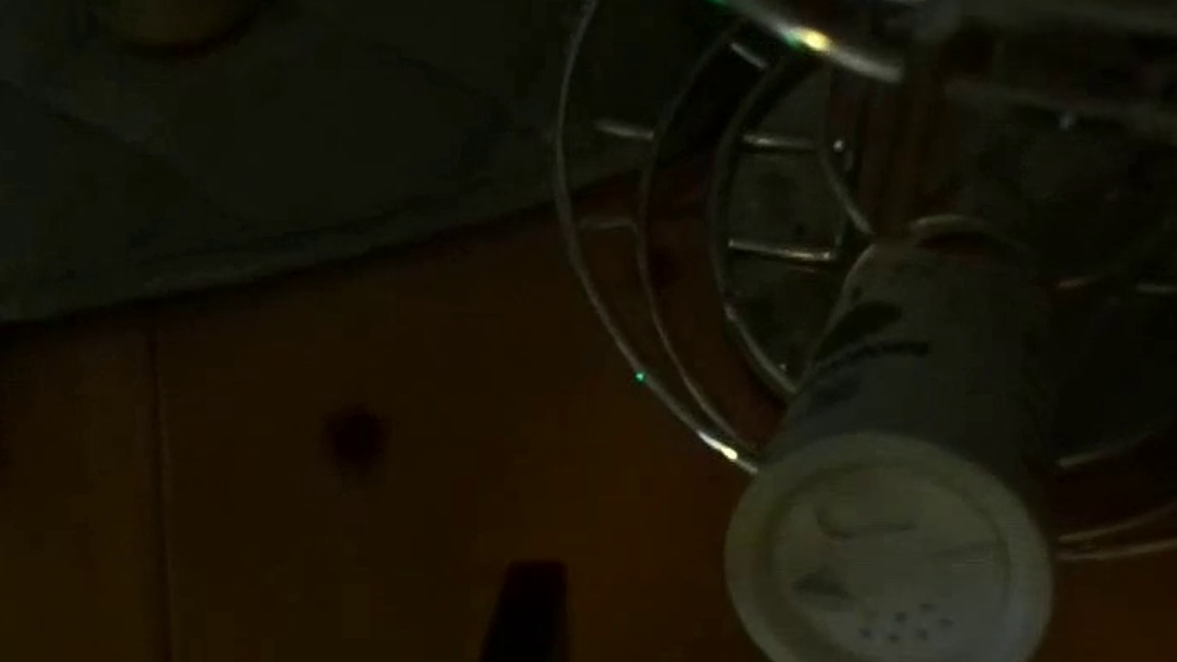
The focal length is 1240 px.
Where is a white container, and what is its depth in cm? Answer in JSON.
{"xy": [889, 534], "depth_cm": 15.5}
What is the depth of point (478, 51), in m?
0.297
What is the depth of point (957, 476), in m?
0.149
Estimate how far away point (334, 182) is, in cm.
28.6
